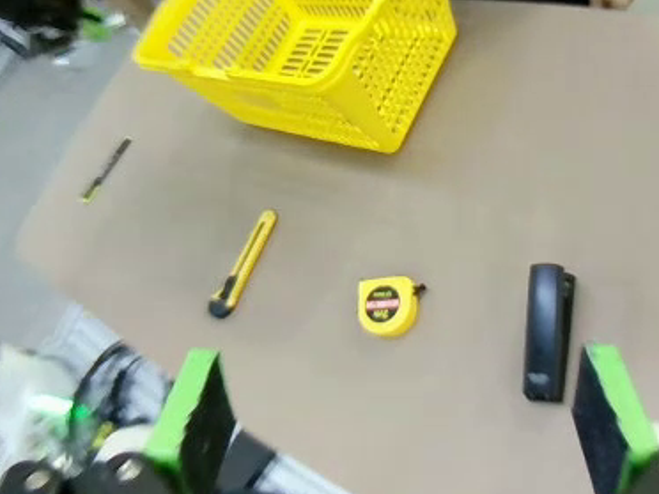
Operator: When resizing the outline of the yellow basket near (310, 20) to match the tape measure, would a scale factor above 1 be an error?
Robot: yes
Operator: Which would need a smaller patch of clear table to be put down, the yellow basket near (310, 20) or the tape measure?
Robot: the tape measure
